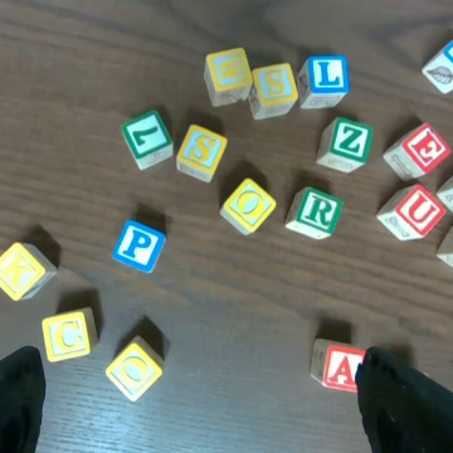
1. quick one: does the yellow-framed block at (67, 327) move right or left to get to the yellow block at (135, 369)?
Right
2. Is the yellow block at (135, 369) too wide to grasp if the fingers open to 0.01 metres? Yes or no?
Yes
